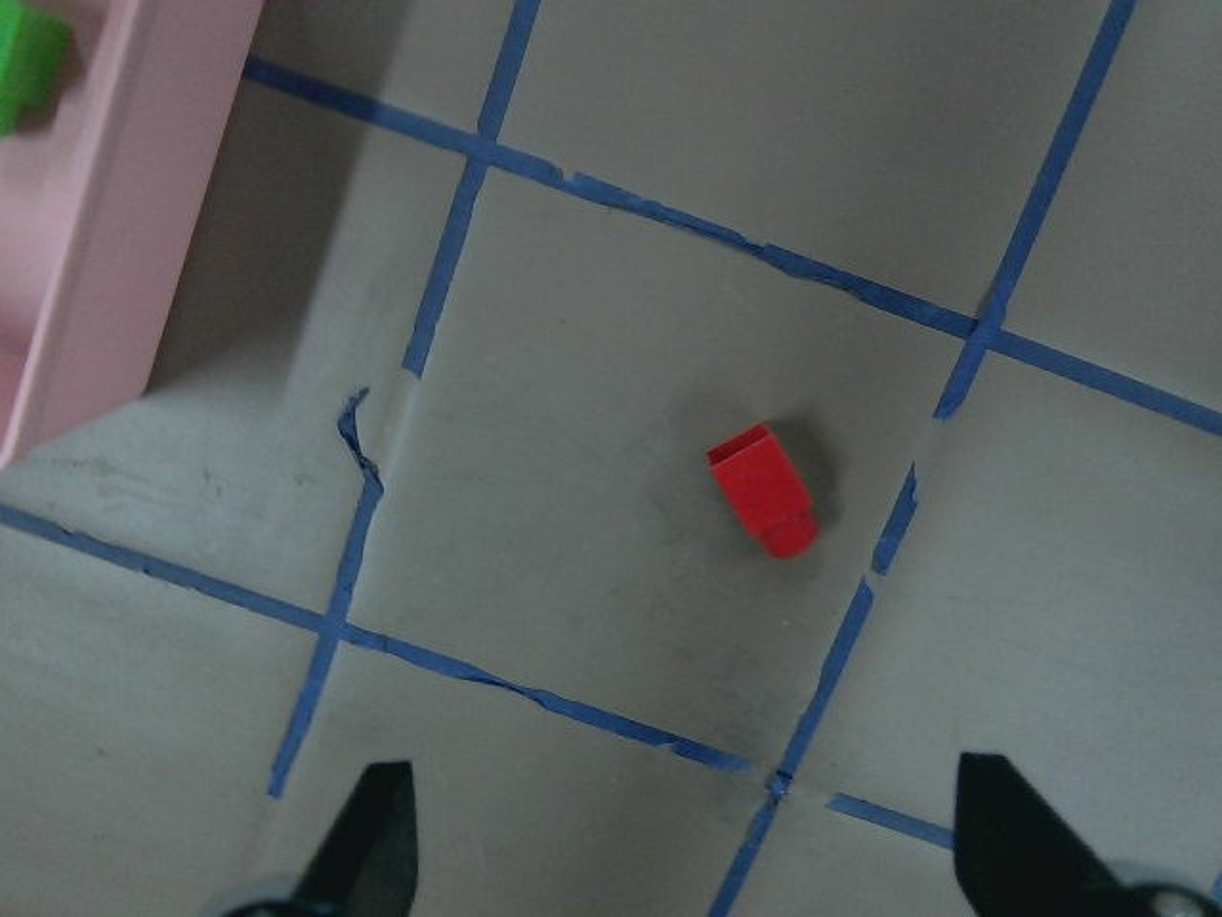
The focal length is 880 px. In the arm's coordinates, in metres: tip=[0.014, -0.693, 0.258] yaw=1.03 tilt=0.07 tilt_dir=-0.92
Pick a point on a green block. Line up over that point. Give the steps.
Green block: pixel (35, 39)
Going straight down, the gripper lands at: (656, 494)
Offset right in the image ≈ -0.254 m
Offset up in the image ≈ 0.199 m
Image right, in the arm's axes = (cos(yaw), sin(yaw)) = (cos(1.03), sin(1.03)) = (0.515, 0.857)
Image up, in the arm's axes = (-sin(yaw), cos(yaw)) = (-0.857, 0.515)
Move = offset right × image right + offset up × image up = -0.254 × (0.515, 0.857) + 0.199 × (-0.857, 0.515) = (-0.301, -0.115) m
Goal = tip + move = (0.014, -0.693) + (-0.301, -0.115) = (-0.287, -0.808) m
Length of the move = √((-0.301)² + (-0.115)²) = 0.322 m
Lined up before moving (within 0.02 m)? 0.322 ≥ 0.02, so no
